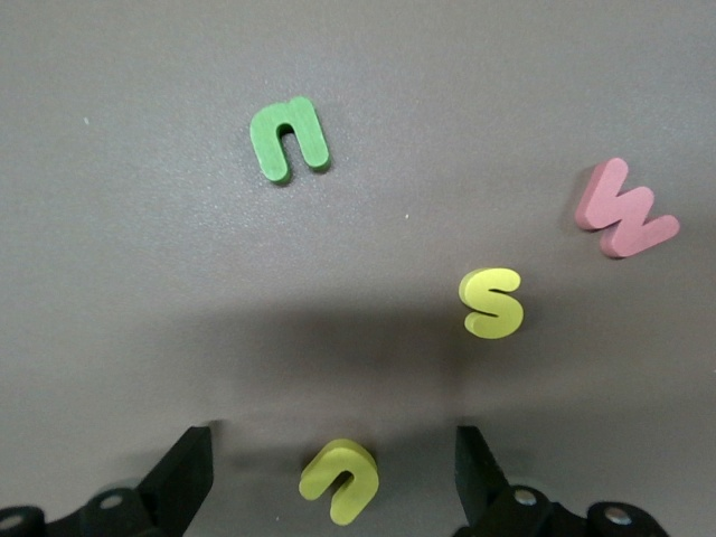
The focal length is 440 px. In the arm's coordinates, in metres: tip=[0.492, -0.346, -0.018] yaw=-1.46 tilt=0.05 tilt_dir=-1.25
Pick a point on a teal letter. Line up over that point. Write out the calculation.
Teal letter: pixel (282, 118)
Going straight down, the gripper lands at: (334, 437)
Error right in the image: about -0.013 m
Error up in the image: about 0.115 m
Image right, in the arm's axes = (cos(yaw), sin(yaw)) = (cos(-1.46), sin(-1.46)) = (0.111, -0.994)
Image up, in the arm's axes = (-sin(yaw), cos(yaw)) = (0.994, 0.111)
Move = error right * image right + error up * image up = -0.013 * (0.111, -0.994) + 0.115 * (0.994, 0.111) = (0.113, 0.026) m
Goal = tip + move = (0.492, -0.346) + (0.113, 0.026) = (0.605, -0.320) m
Distance to move = sqrt(0.113^2 + 0.026^2) = 0.116 m
Already lined up (within 0.02 m)? 0.116 >= 0.02, so no
